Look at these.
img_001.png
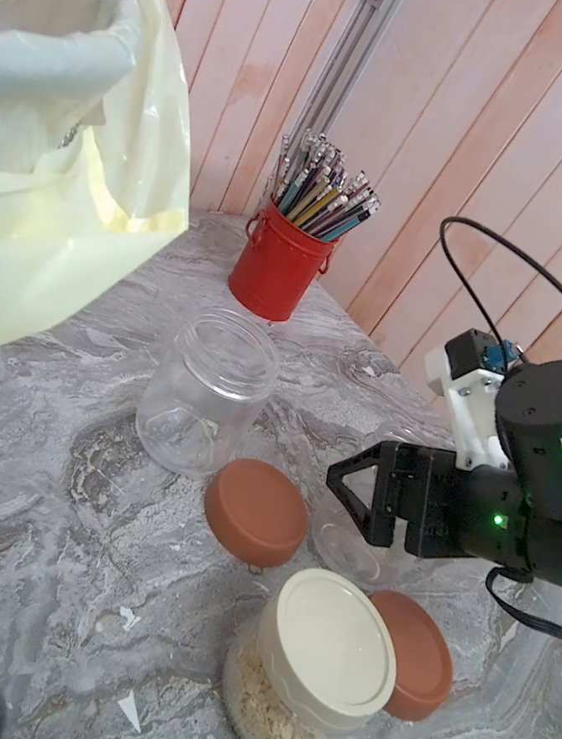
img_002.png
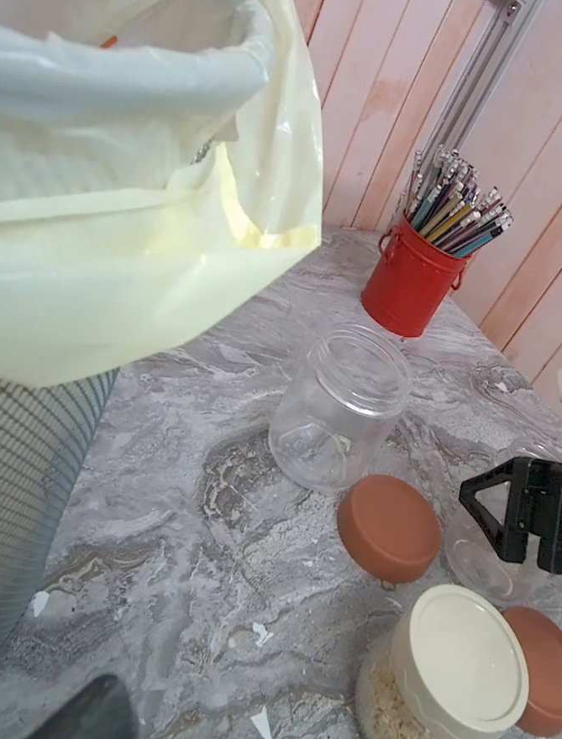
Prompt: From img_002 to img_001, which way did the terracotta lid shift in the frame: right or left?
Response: left

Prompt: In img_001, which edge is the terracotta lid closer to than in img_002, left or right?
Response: left

